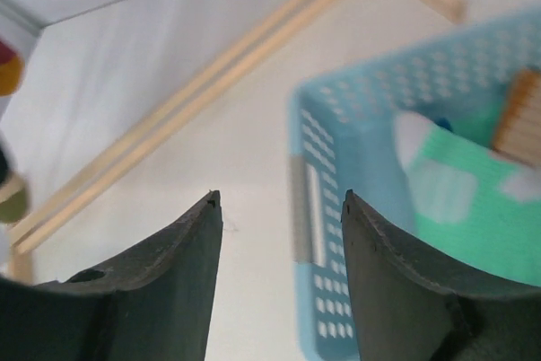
**Could the gripper sweep through the whole left half of the photo and hit the mint-green sock near 513,209?**
no

**For the mint-green sock near 513,209 to come late in a sideways sweep across the picture, which side should the sweep start on, right or left?**
left

